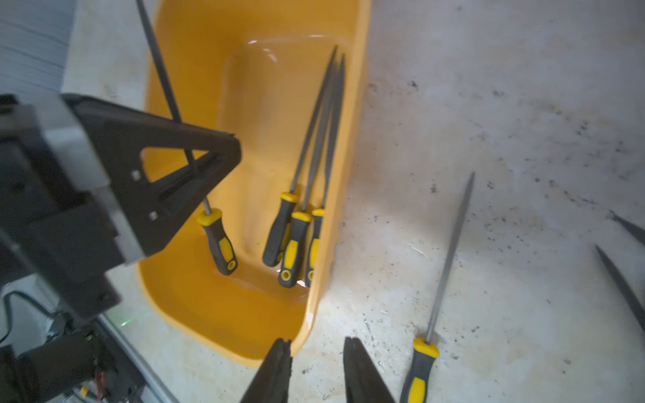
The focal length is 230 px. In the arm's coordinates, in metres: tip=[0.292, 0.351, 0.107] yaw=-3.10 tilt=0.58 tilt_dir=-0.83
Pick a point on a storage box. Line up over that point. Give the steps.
Storage box: at (209, 313)
Where the gripper would land: (365, 272)
Offset right in the picture ≈ -0.121 m
Offset up in the picture ≈ -0.034 m
Picture right, in the arm's axes = (cos(yaw), sin(yaw)) = (cos(-3.10), sin(-3.10)) = (-0.999, -0.042)
Picture up, in the arm's axes = (-sin(yaw), cos(yaw)) = (0.042, -0.999)
Move = offset right · picture right + offset up · picture up = -0.121 · (-0.999, -0.042) + (-0.034) · (0.042, -0.999) = (0.119, 0.039) m
Target = tip + move = (0.292, 0.351) + (0.119, 0.039) = (0.411, 0.390) m
Length of the move = √(0.119² + 0.039²) = 0.125 m
Already lined up (within 0.02 m)? 0.125 ≥ 0.02, so no
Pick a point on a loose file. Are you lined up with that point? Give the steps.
Loose file: at (449, 262)
Where the gripper would land: (365, 272)
Offset right in the picture ≈ 0.060 m
Offset up in the picture ≈ 0.015 m
Picture right, in the arm's axes = (cos(yaw), sin(yaw)) = (cos(-3.10), sin(-3.10)) = (-0.999, -0.042)
Picture up, in the arm's axes = (-sin(yaw), cos(yaw)) = (0.042, -0.999)
Move = offset right · picture right + offset up · picture up = 0.060 · (-0.999, -0.042) + 0.015 · (0.042, -0.999) = (-0.059, -0.018) m
Target = tip + move = (0.292, 0.351) + (-0.059, -0.018) = (0.233, 0.333) m
Length of the move = √((-0.059)² + (-0.018)²) = 0.062 m
Lined up (within 0.02 m)? 0.062 ≥ 0.02, so no
